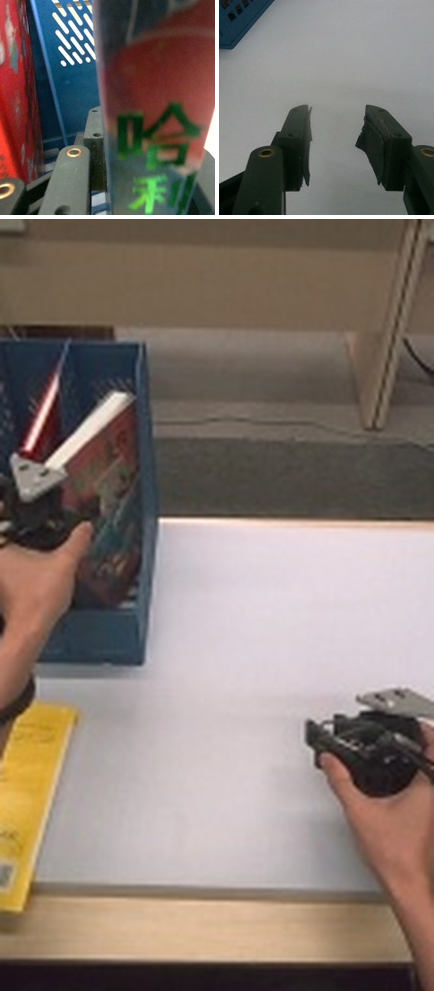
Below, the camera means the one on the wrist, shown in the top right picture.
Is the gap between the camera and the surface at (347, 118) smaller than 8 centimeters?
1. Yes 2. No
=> 2
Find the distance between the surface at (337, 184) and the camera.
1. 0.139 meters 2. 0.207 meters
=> 1
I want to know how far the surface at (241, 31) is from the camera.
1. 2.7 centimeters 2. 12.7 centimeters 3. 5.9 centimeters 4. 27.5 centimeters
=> 4
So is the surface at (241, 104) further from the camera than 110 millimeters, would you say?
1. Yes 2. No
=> 1
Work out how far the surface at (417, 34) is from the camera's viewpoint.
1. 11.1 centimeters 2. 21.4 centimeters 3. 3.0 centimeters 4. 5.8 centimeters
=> 2
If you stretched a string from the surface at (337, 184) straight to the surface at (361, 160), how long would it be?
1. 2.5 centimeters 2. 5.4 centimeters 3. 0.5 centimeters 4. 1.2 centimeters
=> 1
